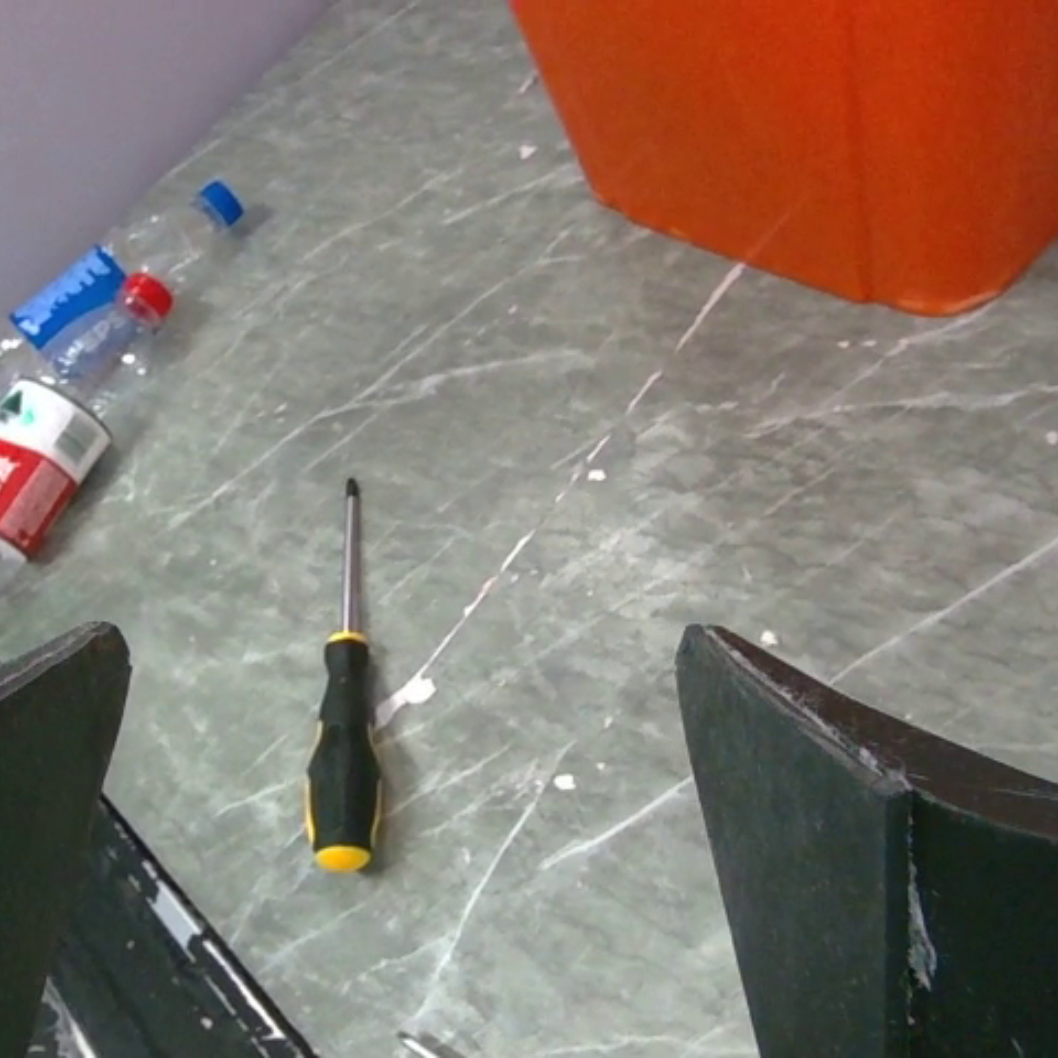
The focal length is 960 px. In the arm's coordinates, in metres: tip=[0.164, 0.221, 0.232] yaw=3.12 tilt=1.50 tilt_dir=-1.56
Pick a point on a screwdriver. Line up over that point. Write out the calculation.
Screwdriver: at (342, 739)
Spot straight below the gripper: (704, 945)
Error right in the image ≈ -0.126 m
Error up in the image ≈ 0.083 m
Image right, in the arm's axes = (cos(yaw), sin(yaw)) = (cos(3.12), sin(3.12)) = (-1.000, 0.022)
Image up, in the arm's axes = (-sin(yaw), cos(yaw)) = (-0.022, -1.000)
Move = error right × image right + error up × image up = -0.126 × (-1.000, 0.022) + 0.083 × (-0.022, -1.000) = (0.124, -0.086) m
Target = tip + move = (0.164, 0.221) + (0.124, -0.086) = (0.288, 0.135) m
Length of the move = √(0.124² + (-0.086)²) = 0.151 m
Lined up before moving (within 0.02 m)? 0.151 ≥ 0.02, so no
